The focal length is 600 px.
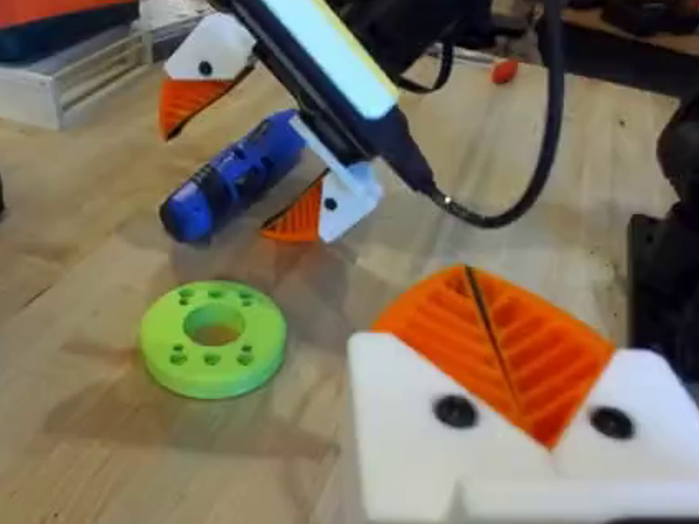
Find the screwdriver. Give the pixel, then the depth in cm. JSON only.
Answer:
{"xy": [231, 175], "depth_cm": 47.9}

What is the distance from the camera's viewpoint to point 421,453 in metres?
0.105

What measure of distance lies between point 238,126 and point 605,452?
57.4 cm

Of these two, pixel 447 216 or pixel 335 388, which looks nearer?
pixel 335 388

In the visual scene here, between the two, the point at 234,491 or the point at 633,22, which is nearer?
the point at 234,491

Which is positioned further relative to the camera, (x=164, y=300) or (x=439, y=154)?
(x=439, y=154)

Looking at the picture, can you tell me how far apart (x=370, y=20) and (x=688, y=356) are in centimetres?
30.2

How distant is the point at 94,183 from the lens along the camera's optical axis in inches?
19.96

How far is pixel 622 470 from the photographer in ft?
0.343

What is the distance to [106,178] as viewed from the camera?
20.33 inches

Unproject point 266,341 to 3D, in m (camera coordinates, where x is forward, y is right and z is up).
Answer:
(0.362, -0.051, -0.049)

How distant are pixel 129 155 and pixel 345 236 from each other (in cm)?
22.4

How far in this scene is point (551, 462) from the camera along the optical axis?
0.106 m

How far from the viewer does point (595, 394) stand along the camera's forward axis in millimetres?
123

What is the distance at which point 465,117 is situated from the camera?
2.377 feet

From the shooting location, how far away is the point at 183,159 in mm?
560

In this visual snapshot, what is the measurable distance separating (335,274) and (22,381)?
0.724ft

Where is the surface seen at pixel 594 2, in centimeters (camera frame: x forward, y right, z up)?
(190.9, 75.9, 80.7)
